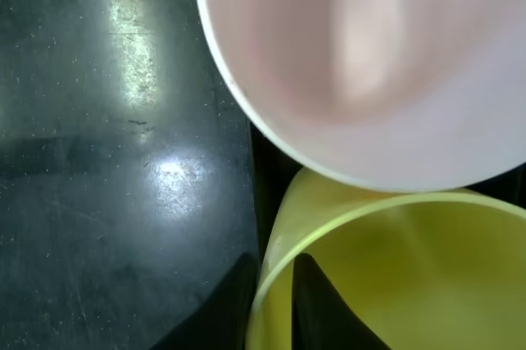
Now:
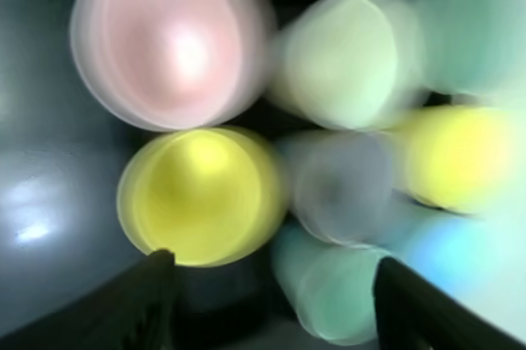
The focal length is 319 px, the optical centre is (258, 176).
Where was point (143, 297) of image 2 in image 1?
on the gripper
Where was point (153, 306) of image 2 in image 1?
on the gripper
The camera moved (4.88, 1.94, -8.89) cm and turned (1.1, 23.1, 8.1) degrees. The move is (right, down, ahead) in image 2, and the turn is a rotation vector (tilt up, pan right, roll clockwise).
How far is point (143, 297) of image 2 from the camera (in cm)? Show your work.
In image 1: it moves with the camera, so can't triangulate
Depth by eye ≈ 8.4 cm
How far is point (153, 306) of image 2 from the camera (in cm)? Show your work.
In image 1: it moves with the camera, so can't triangulate
Depth by eye ≈ 9.4 cm
